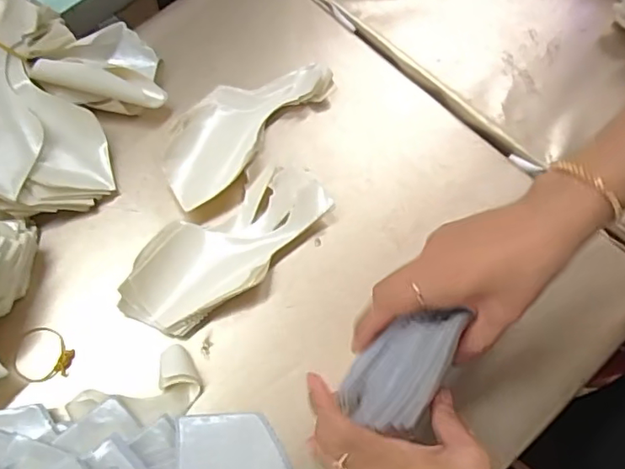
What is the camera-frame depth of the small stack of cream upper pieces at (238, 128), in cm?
51.6
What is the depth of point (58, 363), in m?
0.455
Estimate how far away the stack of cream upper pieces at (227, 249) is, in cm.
47.7
